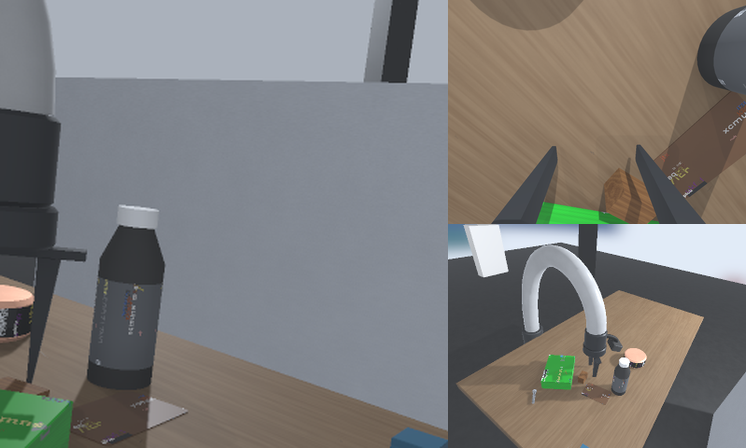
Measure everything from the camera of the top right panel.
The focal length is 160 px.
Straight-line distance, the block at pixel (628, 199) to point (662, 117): 6.2 centimetres.
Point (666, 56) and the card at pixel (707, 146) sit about 8.0 centimetres from each other.
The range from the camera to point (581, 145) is 12.2 centimetres.
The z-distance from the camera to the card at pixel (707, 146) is 12.4 centimetres.
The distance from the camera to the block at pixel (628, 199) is 10.8 centimetres.
